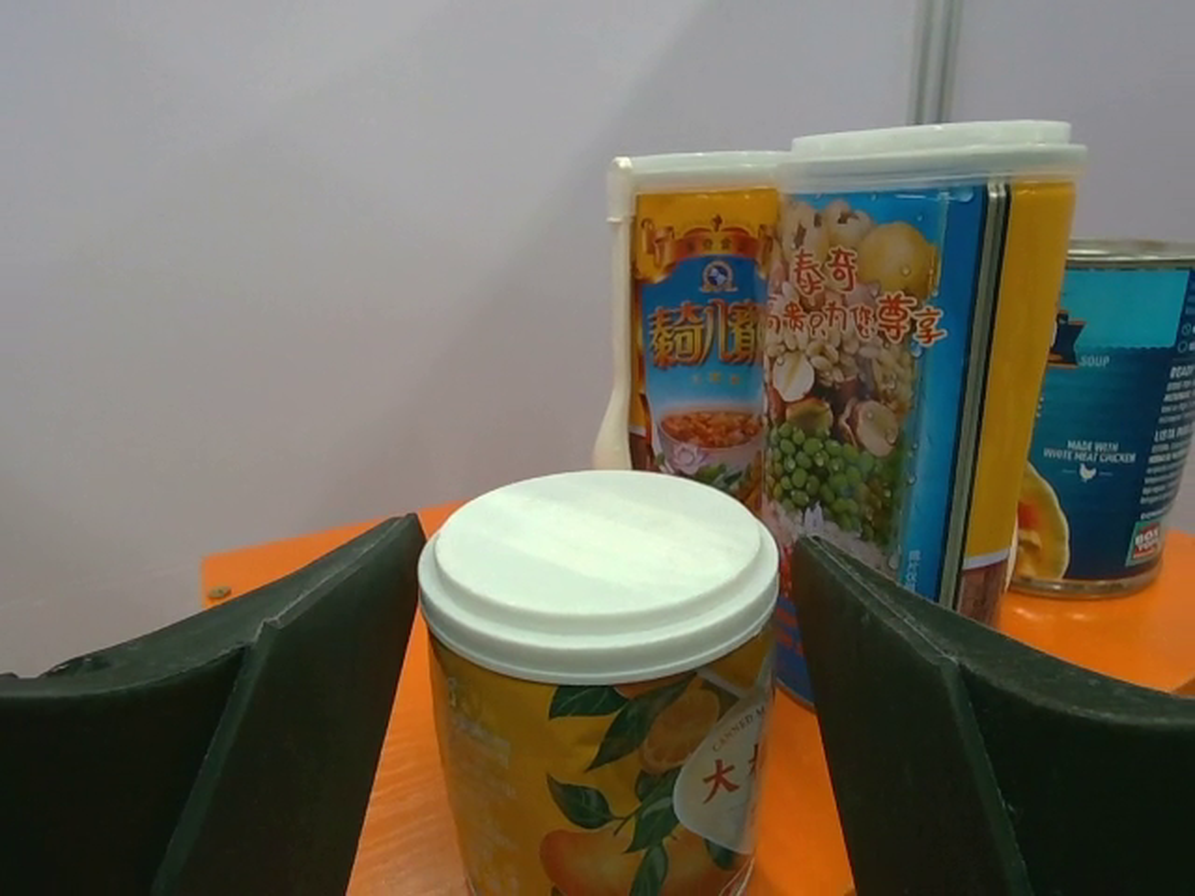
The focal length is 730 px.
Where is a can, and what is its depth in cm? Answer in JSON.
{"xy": [600, 602], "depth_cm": 10.9}
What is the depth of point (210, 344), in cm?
50.3
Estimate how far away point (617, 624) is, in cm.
10.6
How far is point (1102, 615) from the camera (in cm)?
23.5
